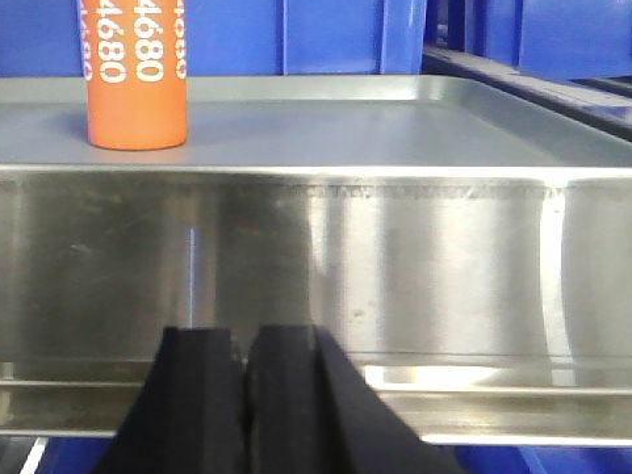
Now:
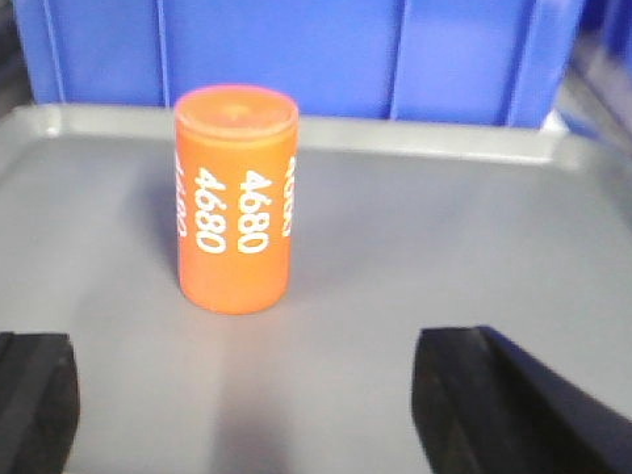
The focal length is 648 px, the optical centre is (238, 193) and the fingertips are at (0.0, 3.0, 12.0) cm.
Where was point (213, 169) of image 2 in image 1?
out of view
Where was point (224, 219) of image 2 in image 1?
[122, 45]
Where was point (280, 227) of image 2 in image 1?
[174, 64]
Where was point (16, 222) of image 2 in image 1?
out of view
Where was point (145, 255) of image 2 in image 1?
[61, 135]
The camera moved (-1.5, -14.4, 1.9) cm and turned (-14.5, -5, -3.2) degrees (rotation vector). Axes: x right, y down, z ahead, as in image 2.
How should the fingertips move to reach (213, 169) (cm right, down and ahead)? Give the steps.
In image 1: out of view, so can't triangulate
Depth ≈ 22.9 cm
Right of the camera = (x − centre x) × depth ÷ focal length = (213 − 238) × 22.9 ÷ 648 = -0.9 cm
Down from the camera = (y − centre y) × depth ÷ focal length = (169 − 193) × 22.9 ÷ 648 = -0.8 cm
Offset = (right, down, depth) − fingertips = (-0.9, -0.8, 22.9) − (0.0, 3.0, 12.0) = (-0.9, -3.8, 10.9) cm
Between the fingers? no
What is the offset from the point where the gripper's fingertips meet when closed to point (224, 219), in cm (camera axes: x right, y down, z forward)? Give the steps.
In image 1: (122, 45)
Lens distortion: small
Without the rotation = (122, 45) rotated by (14.5, 5, 3.2) degrees = (185, -145)
Parallax in y = -145 − 219 = -364 px
Pixels from centre = -145 − 193 = -338 px
Depth = (focal length × move down − pixels from centre × move ahead) ÷ parallax = (648 × (-14.4) − (-338) × 1.9) ÷ (-364) = (-9331.2 − (-642.2)) ÷ (-364) = -8689 ÷ (-364) = 23.9 cm
Right of the camera = (x − centre x) × depth ÷ focal length = (224 − 238) × 23.9 ÷ 648 = -0.5 cm
Down from the camera = (y − centre y) × depth ÷ focal length = (219 − 193) × 23.9 ÷ 648 = 1.0 cm
Offset = (right, down, depth) − fingertips = (-0.5, 1.0, 23.9) − (0.0, 3.0, 12.0) = (-0.5, -2.0, 11.9) cm
Between the fingers? no
